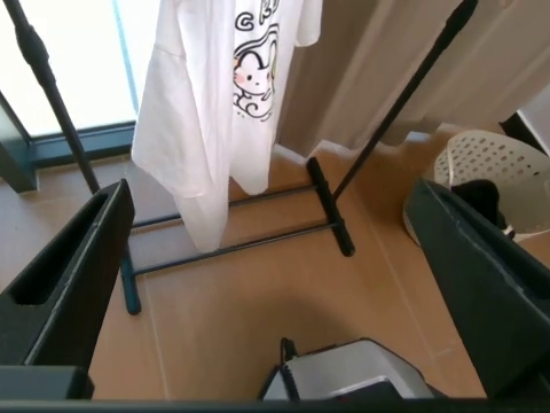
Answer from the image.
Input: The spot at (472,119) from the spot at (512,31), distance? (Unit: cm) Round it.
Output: ~55 centimeters
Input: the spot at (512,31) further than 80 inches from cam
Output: no
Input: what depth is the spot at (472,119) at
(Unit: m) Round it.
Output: ~1.68 meters
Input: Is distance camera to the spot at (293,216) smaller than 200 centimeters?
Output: yes
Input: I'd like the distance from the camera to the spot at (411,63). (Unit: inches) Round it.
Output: ~45 inches
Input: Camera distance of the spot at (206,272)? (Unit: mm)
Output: ~1225 millimeters
